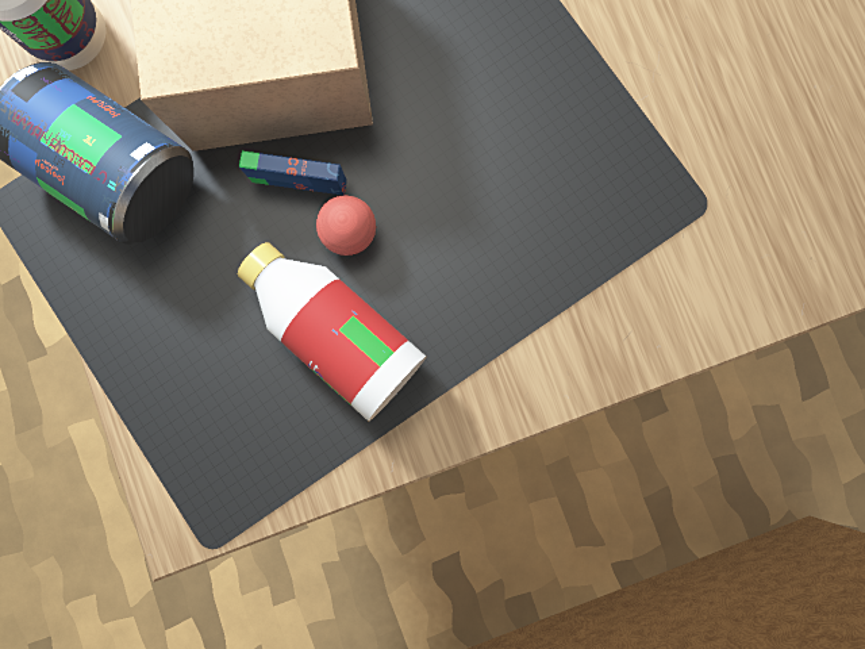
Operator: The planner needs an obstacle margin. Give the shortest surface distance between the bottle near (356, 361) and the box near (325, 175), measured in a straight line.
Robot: 1.8 inches
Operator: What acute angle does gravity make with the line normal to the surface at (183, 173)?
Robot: 90 deg
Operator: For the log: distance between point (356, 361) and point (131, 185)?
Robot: 6.8 inches
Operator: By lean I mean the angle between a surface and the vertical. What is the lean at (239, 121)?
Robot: 0 deg
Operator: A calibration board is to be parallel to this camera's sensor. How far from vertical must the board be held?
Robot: 84 deg
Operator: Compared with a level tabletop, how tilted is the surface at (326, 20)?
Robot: 0 deg
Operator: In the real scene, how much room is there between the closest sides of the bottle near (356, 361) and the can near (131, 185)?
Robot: 2.7 inches
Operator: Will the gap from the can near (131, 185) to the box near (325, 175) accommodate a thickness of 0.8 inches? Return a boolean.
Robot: true
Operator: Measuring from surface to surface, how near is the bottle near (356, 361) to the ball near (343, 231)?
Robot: 0.5 inches
